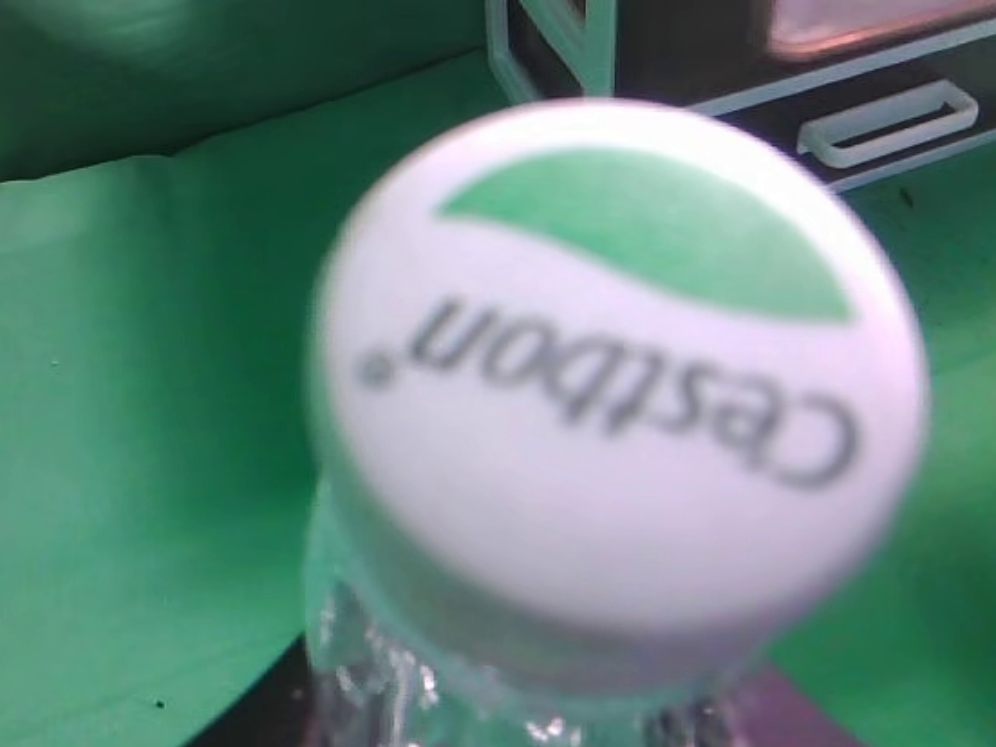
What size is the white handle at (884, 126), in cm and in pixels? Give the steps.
Physical size ≈ 10.8 cm
Edges: (802, 153), (972, 99)
Size in pixels = √((972 - 802)² + (153 - 99)²) = 178 px
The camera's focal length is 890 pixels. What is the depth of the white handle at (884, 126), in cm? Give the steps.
Distance from the camera = focal length × physical size / size in pixels = 890 × 10.8 / 178 = 54.0 cm
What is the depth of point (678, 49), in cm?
45.8
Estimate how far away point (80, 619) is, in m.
0.44
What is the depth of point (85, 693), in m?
0.41
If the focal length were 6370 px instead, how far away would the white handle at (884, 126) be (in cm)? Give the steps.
Distance from the camera = focal length × physical size / size in pixels = 6370 × 10.8 / 178 = 386.5 cm
